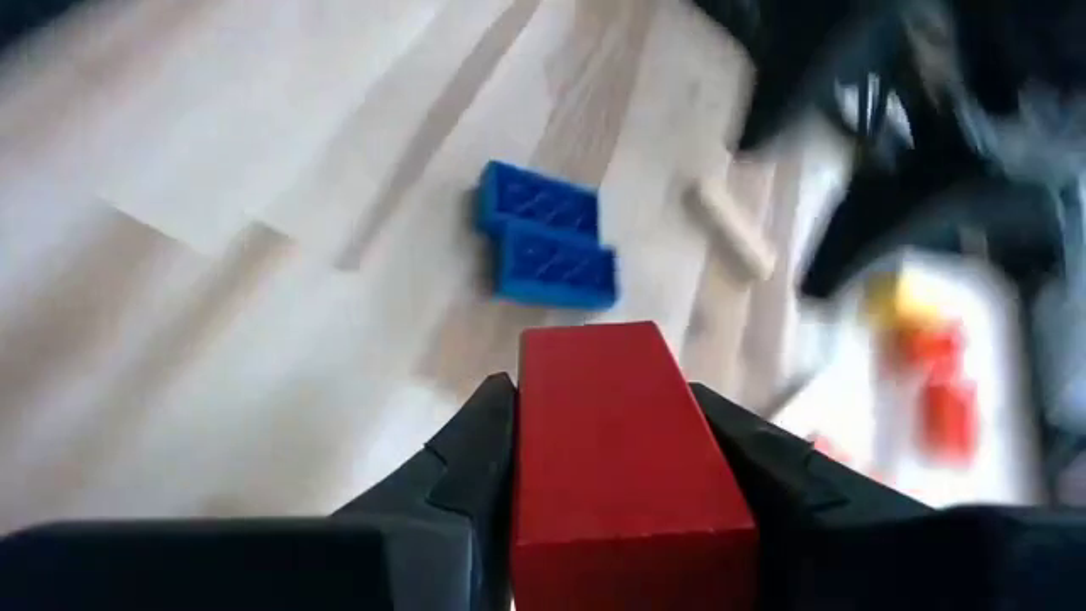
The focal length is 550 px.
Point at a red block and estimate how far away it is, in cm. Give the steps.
Pixel: (620, 442)
Edge pixels: (516, 466), (728, 466)
Apparent size = 728 - 516 = 212 px
Actual size ~ 2.9 cm
Distance = focal length * actual size / apparent size = 550 * 2.9 / 212 = 7.5 cm
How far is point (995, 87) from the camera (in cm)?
16.7
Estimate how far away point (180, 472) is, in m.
0.190
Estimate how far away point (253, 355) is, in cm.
21.4
